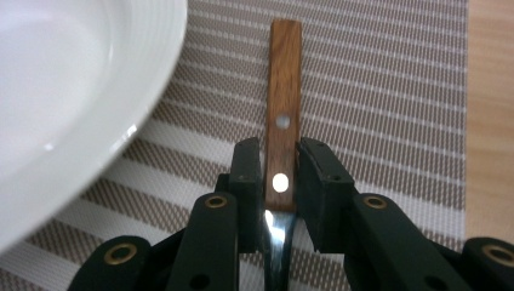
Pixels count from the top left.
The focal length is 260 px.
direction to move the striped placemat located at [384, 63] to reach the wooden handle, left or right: left
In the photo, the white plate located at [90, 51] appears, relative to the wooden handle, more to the left.
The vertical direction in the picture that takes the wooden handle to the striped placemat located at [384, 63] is up.
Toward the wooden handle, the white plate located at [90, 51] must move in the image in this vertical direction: down.
